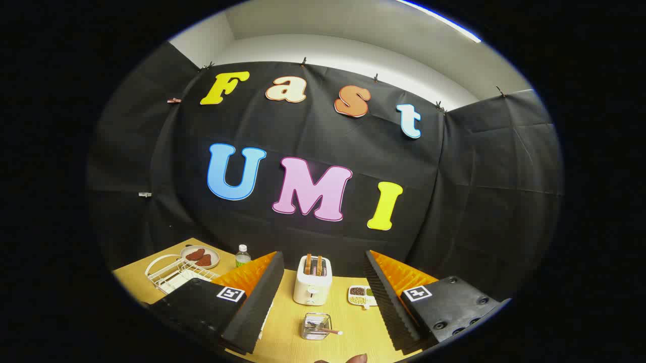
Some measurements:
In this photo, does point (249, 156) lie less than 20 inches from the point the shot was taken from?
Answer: No
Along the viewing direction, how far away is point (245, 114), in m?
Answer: 0.734 metres
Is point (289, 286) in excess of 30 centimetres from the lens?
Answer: Yes
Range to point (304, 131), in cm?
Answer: 78.7 centimetres
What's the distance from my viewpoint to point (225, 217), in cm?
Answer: 73.8 centimetres
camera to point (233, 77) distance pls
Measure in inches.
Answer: 27.6 inches
